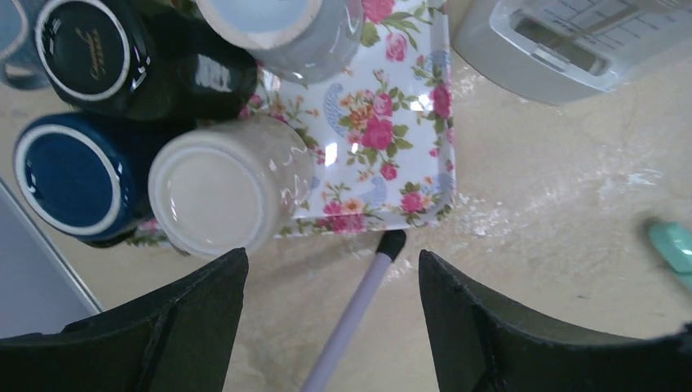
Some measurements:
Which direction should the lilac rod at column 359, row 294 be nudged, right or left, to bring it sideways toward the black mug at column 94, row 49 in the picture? left
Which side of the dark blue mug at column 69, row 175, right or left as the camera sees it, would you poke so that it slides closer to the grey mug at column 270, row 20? left
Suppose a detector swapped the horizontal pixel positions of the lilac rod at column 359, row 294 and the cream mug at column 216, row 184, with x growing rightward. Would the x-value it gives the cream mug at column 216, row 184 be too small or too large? too large
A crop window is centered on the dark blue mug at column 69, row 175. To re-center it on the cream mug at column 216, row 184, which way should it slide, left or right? right
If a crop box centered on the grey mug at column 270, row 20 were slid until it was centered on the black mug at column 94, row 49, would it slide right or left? left
